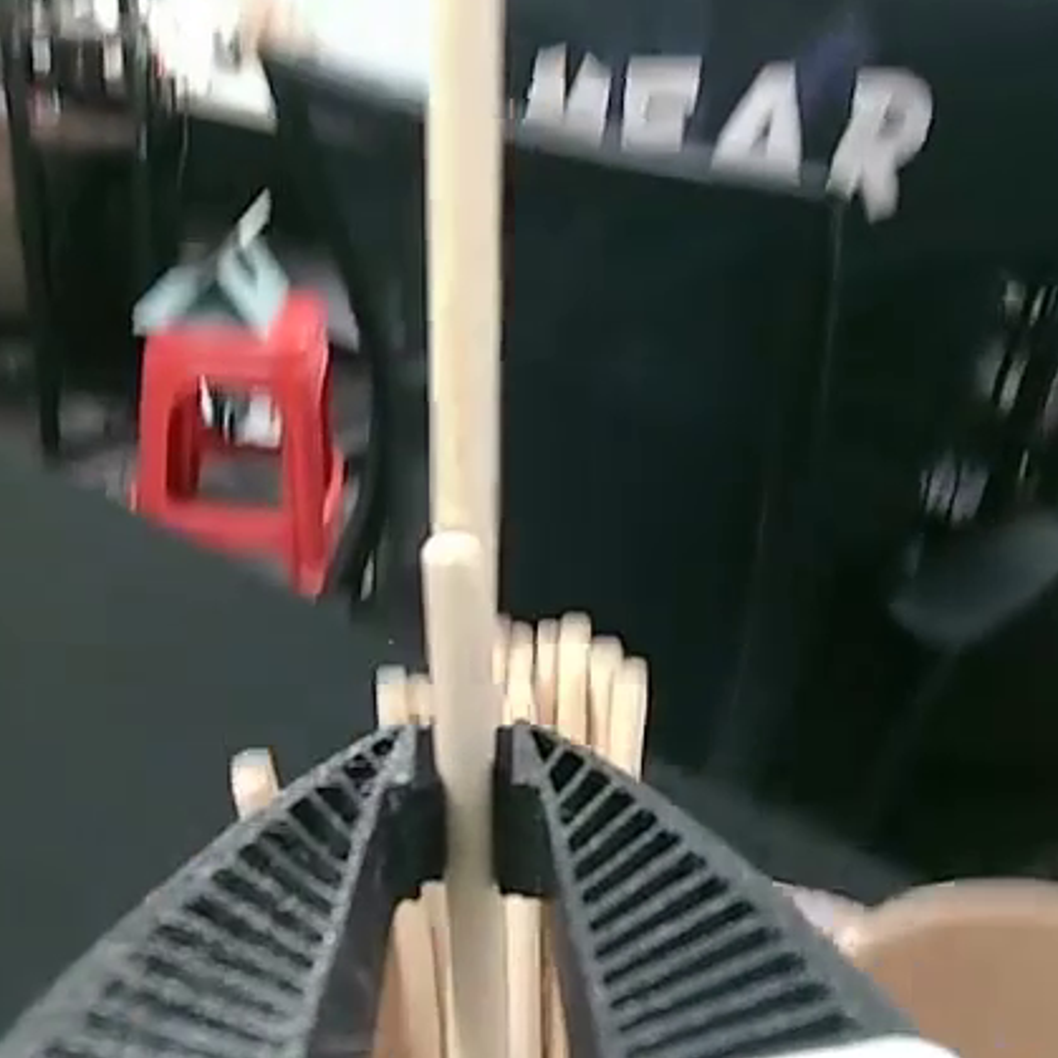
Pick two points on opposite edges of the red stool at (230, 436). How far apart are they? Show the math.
Real size ≈ 23.1 cm
Edges: (140, 430), (333, 445)
Apparent size = √((333 - 140)² + (445 - 430)²) = 194 px
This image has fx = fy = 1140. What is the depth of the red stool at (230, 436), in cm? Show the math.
Depth = focal length × real size / apparent size = 1140 × 23.1 / 194 = 135.7 cm
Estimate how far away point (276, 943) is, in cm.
9.2
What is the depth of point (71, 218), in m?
1.765
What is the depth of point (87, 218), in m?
1.765
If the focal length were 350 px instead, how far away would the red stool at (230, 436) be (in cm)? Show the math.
Depth = focal length × real size / apparent size = 350 × 23.1 / 194 = 41.7 cm
